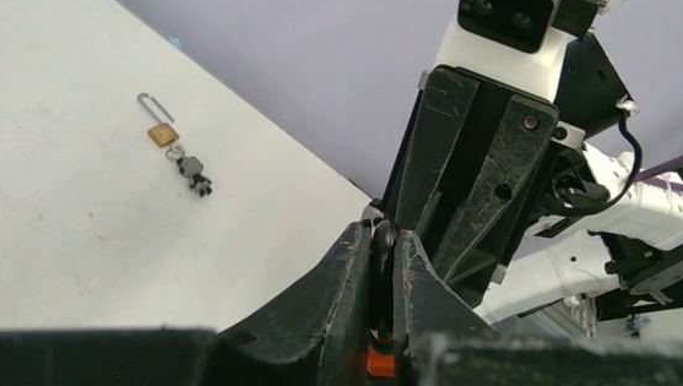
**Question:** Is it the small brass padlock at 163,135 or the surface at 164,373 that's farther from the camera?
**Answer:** The small brass padlock at 163,135

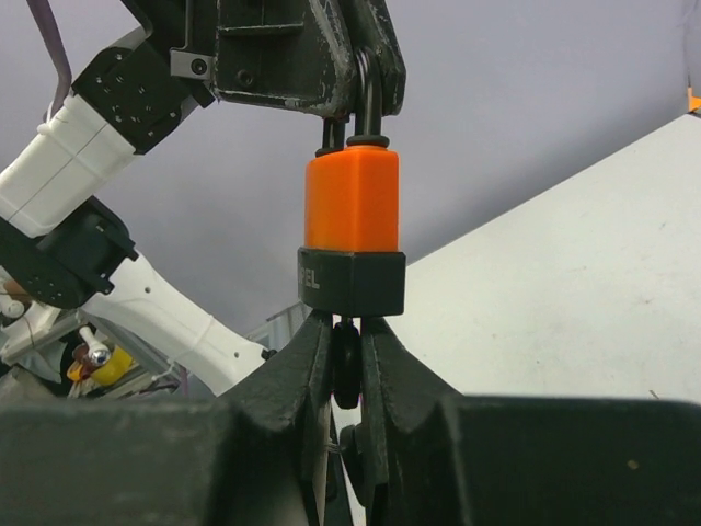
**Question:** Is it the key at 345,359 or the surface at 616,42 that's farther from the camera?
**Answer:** The surface at 616,42

